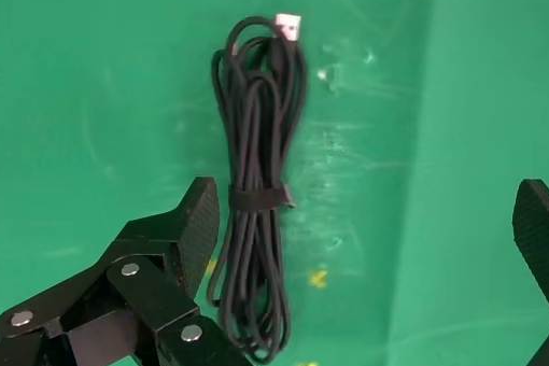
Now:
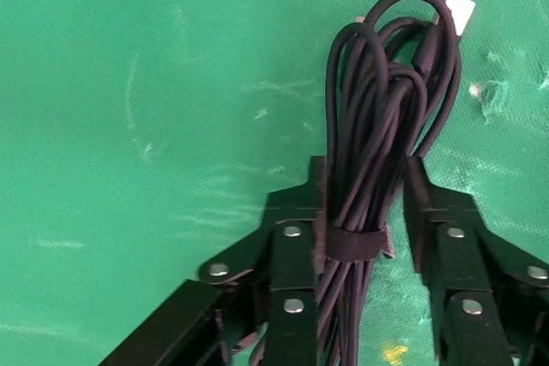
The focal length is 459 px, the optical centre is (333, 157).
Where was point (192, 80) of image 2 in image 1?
[127, 112]
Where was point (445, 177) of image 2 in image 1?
[317, 140]
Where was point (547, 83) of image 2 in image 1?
[371, 57]
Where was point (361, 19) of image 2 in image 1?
[224, 47]
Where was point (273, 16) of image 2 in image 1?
[171, 56]
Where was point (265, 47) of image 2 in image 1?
[171, 78]
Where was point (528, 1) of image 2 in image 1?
[338, 6]
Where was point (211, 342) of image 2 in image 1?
on the gripper
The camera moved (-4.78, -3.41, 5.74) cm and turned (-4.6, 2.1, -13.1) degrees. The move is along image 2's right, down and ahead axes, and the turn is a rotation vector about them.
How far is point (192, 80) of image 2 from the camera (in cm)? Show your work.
Same point in image 1: (127, 112)
Lens distortion: small
Corrected for the turn = (127, 112) rotated by (4.6, -2.1, 13.1) degrees = (124, 24)
Parallax in x = 124 − 192 = -68 px
Pixels from centre = 124 − 333 = -209 px
Depth = (focal length × move right − pixels from centre × move ahead) / parallax = (459 × (-4.78) − (-209) × 5.74) / (-68) = (-2194.02 − (-1199.66)) / (-68) = -994.36 / (-68) = 14.6 cm
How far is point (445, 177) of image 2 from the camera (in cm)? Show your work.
Same point in image 1: (317, 140)
Lens distortion: small
Corrected for the turn = (317, 140) rotated by (4.6, -2.1, 13.1) degrees = (309, 98)
Parallax in x = 309 − 445 = -136 px
Pixels from centre = 309 − 333 = -24 px
Depth = (focal length × move right − pixels from centre × move ahead) / parallax = (459 × (-4.78) − (-24) × 5.74) / (-136) = (-2194.02 − (-137.76)) / (-136) = -2056.26 / (-136) = 15.1 cm
